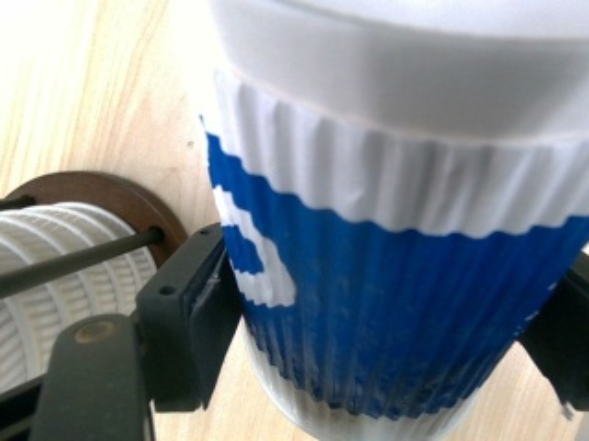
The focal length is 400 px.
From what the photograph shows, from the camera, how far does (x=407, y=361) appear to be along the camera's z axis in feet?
0.213

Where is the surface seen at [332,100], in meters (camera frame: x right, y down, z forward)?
(0.004, -0.012, 0.040)

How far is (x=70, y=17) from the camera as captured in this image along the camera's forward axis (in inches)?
8.00

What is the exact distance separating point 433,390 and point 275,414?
0.165m

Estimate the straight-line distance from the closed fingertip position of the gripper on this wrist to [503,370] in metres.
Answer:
0.142

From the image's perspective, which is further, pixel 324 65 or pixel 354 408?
pixel 354 408

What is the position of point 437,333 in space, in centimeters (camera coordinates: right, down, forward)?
(2.2, 1.8, 6.0)

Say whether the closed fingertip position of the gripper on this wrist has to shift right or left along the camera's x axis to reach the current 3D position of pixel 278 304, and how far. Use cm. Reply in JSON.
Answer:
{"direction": "left", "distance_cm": 2.3}

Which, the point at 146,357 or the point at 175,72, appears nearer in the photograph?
the point at 146,357

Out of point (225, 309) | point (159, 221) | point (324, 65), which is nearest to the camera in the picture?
point (324, 65)

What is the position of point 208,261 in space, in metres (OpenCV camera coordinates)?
(-0.018, 0.009, 0.086)

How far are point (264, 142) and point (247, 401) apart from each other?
0.656ft

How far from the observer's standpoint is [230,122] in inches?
1.96

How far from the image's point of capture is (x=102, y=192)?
19.8cm

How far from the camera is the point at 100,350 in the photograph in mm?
65

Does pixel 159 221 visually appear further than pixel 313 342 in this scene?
Yes

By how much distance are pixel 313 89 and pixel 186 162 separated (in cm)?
17.4

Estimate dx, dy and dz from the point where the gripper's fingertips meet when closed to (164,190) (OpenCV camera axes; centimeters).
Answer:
(-8.5, -2.3, 9.5)

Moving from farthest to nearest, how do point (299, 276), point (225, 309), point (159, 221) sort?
point (159, 221) > point (225, 309) > point (299, 276)

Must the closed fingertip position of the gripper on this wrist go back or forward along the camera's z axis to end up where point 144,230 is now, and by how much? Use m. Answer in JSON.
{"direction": "forward", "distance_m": 0.084}

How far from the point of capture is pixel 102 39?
7.98 inches

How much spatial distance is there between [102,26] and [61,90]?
0.123ft

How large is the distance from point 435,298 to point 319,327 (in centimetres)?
2.0

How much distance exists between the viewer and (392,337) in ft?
0.201

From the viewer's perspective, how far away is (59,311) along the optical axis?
0.448 feet

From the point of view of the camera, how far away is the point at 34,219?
6.29 inches
